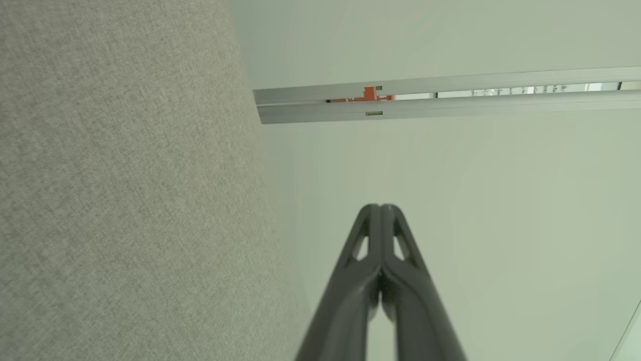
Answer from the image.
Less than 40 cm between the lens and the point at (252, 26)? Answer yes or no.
No
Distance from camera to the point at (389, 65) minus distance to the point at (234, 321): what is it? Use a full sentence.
With the point at (234, 321) set to zero depth, the point at (389, 65) sits at 36.5 cm.
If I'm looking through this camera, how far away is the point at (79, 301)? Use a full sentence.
Seen from the camera, the point at (79, 301) lies at a depth of 17.8 cm.
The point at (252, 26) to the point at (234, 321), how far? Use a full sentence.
The actual distance between the point at (252, 26) and the point at (234, 321) is close to 56.1 cm.
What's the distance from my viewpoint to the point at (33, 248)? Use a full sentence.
From where the picture was taken, the point at (33, 248) is about 16.0 cm away.
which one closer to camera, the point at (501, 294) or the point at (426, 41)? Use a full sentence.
In the comparison between the point at (501, 294) and the point at (426, 41), the closer to the camera is the point at (426, 41).
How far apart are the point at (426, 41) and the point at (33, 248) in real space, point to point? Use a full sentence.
The 3D distance between the point at (426, 41) and the point at (33, 248) comes to 64.9 cm.
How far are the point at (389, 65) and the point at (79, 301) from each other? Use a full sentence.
Taking depth into account, the point at (389, 65) and the point at (79, 301) are 62.6 cm apart.
